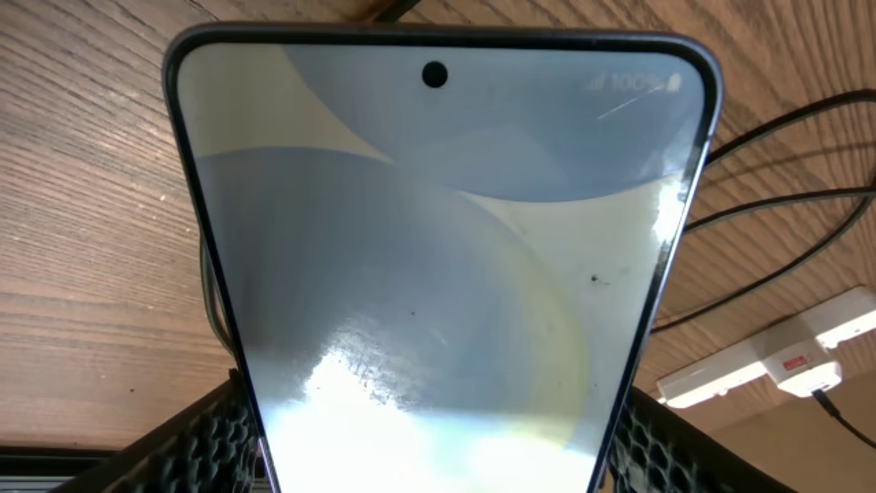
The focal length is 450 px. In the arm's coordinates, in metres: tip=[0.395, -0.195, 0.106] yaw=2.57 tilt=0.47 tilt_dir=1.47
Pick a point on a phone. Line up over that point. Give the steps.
Phone: pixel (442, 171)
Going straight down, the gripper lands at: (434, 404)
Offset right in the picture ≈ 0.005 m
Offset up in the picture ≈ 0.051 m
Picture right, in the arm's axes = (cos(yaw), sin(yaw)) = (cos(2.57), sin(2.57)) = (-0.841, 0.541)
Picture up, in the arm's axes = (-sin(yaw), cos(yaw)) = (-0.541, -0.841)
Move = offset right × picture right + offset up × picture up = 0.005 × (-0.841, 0.541) + 0.051 × (-0.541, -0.841) = (-0.032, -0.040) m
New position = tip + move = (0.395, -0.195) + (-0.032, -0.040) = (0.363, -0.235) m
Distance to move = √((-0.032)² + (-0.040)²) = 0.051 m
Lined up already (within 0.02 m)? 0.051 ≥ 0.02, so no
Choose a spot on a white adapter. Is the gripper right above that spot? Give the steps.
White adapter: pixel (783, 354)
Going straight down, the gripper lands at: (434, 404)
Offset right in the picture ≈ 0.343 m
Offset up in the picture ≈ -0.272 m (as if seen from straight overhead; perspective puts the point's pixel above the landing spot)
Picture right, in the arm's axes = (cos(yaw), sin(yaw)) = (cos(2.57), sin(2.57)) = (-0.841, 0.541)
Picture up, in the arm's axes = (-sin(yaw), cos(yaw)) = (-0.541, -0.841)
Move = offset right × picture right + offset up × picture up = 0.343 × (-0.841, 0.541) + (-0.272) × (-0.541, -0.841) = (-0.141, 0.414) m
New position = tip + move = (0.395, -0.195) + (-0.141, 0.414) = (0.254, 0.219) m
Distance to move = √((-0.141)² + 0.414²) = 0.437 m
Lined up (within 0.02 m)? 0.437 ≥ 0.02, so no
